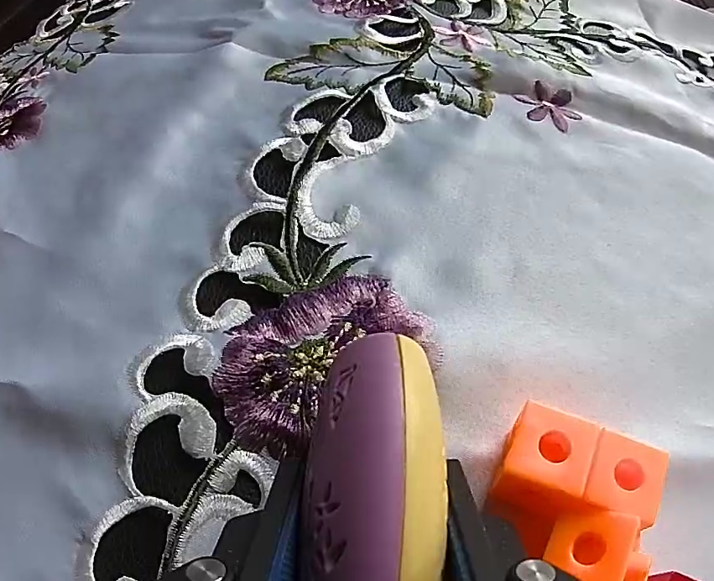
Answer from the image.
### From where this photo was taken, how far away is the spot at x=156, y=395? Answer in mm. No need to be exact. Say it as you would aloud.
One hundred thirty millimetres

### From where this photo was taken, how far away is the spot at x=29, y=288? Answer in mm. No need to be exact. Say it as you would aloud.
One hundred forty-five millimetres

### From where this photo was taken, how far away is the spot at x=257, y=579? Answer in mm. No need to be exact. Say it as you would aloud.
Seventy-four millimetres

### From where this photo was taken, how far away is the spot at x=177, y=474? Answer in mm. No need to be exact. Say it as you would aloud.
One hundred nineteen millimetres

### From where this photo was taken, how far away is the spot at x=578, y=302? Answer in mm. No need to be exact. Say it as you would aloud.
One hundred fifty-one millimetres

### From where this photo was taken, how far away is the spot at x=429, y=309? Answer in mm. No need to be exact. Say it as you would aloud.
One hundred forty-eight millimetres

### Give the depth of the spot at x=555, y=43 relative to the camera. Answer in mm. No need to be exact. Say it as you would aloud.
Two hundred twenty-seven millimetres

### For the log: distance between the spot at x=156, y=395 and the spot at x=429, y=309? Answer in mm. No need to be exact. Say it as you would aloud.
Eighty millimetres

